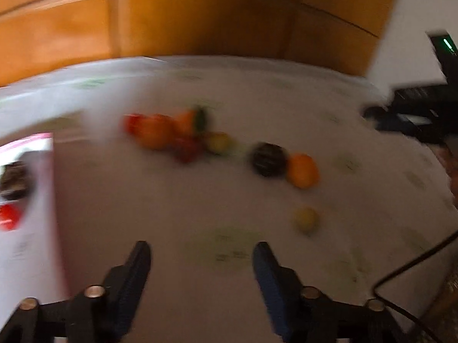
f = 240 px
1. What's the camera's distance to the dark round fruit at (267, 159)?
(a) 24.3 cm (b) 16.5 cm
(a) 24.3 cm
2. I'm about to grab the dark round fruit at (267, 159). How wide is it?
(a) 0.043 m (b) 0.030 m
(a) 0.043 m
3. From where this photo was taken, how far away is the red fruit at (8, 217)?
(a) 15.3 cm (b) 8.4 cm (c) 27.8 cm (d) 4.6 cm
(a) 15.3 cm
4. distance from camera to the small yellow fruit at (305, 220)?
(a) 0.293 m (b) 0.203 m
(b) 0.203 m
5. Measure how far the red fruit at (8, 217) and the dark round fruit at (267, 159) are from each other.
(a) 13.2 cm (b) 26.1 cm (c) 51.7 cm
(b) 26.1 cm
